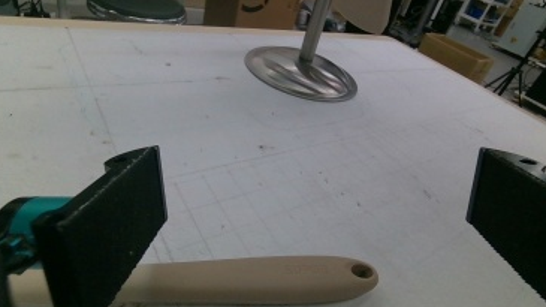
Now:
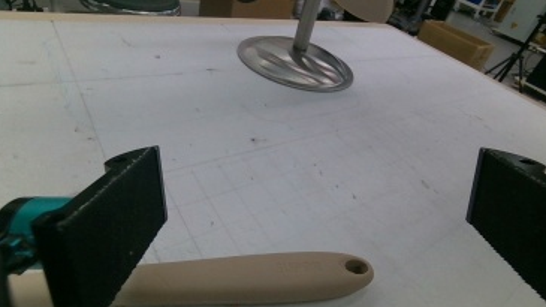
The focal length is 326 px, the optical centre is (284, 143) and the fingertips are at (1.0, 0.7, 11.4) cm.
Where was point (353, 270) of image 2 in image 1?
[359, 274]
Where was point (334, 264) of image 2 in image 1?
[340, 268]
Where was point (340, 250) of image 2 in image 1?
[346, 255]
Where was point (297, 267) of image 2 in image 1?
[306, 269]
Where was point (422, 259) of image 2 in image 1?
[425, 266]
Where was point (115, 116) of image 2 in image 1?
[129, 120]
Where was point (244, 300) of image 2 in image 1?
[254, 300]
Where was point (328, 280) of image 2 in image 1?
[334, 283]
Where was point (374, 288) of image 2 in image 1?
[379, 292]
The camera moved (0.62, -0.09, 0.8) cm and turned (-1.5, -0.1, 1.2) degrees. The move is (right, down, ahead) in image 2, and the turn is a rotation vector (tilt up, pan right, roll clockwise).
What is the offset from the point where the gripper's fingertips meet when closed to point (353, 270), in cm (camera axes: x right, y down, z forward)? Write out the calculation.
Match in image 1: (359, 274)
Lens distortion: small
With the camera's turn undone = (359, 274) rotated by (1.5, 0.1, -1.2) degrees = (361, 263)
Disparity in x = 361 - 353 = 8 px, too small to triangulate
Depth by eye: about 17.9 cm
Right of the camera = (x - centre x) * depth / focal length = (353 - 284) * 17.9 / 326 = 3.8 cm
Down from the camera = (y - centre y) * depth / focal length = (270 - 143) * 17.9 / 326 = 7.0 cm
From the fingertips = (right, down, depth) - fingertips = (3.8, 7.0, 17.9) - (1.0, 0.7, 11.4) = (2.8, 6.3, 6.5) cm
Between the fingers? no
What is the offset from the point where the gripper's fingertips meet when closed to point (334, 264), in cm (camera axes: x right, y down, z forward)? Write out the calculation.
Match in image 1: (340, 268)
Lens distortion: small
With the camera's turn undone = (340, 268) rotated by (1.5, 0.1, -1.2) degrees = (343, 257)
Disparity in x = 343 - 334 = 9 px, too small to triangulate
Depth by eye: about 16.9 cm
Right of the camera = (x - centre x) * depth / focal length = (334 - 284) * 16.9 / 326 = 2.6 cm
Down from the camera = (y - centre y) * depth / focal length = (264 - 143) * 16.9 / 326 = 6.3 cm
From the fingertips = (right, down, depth) - fingertips = (2.6, 6.3, 16.9) - (1.0, 0.7, 11.4) = (1.6, 5.6, 5.5) cm
Between the fingers? no
